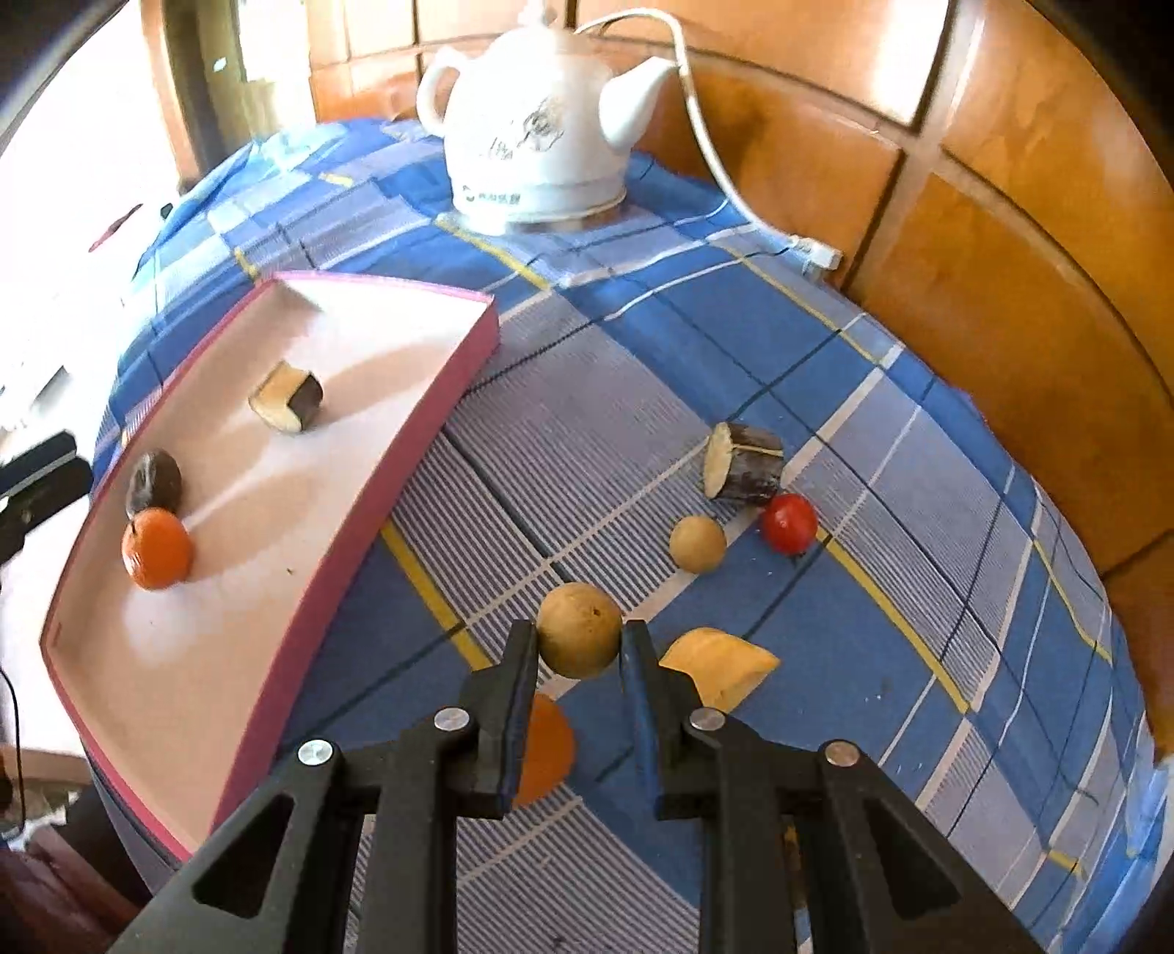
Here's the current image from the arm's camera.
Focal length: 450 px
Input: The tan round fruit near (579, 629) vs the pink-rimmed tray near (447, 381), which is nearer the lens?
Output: The tan round fruit.
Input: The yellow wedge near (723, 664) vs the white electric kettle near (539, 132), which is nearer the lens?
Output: The yellow wedge.
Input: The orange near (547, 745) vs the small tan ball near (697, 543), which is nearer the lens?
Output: The orange.
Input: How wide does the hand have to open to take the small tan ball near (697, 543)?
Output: 24mm.
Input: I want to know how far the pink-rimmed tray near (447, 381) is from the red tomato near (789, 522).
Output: 163mm.
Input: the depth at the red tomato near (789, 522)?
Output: 178mm.
